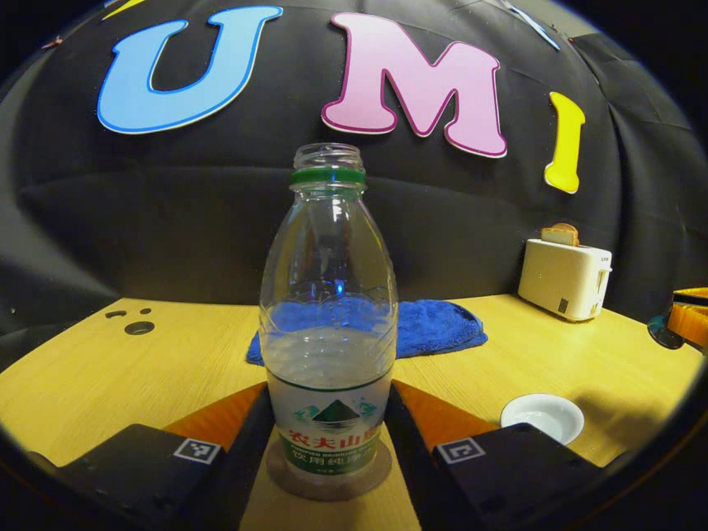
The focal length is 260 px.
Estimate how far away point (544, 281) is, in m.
0.415
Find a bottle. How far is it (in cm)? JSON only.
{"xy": [328, 285], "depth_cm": 9.3}
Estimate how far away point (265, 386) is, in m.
0.134
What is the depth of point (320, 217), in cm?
9.5
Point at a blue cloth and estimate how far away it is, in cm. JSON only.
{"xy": [439, 327], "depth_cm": 34.5}
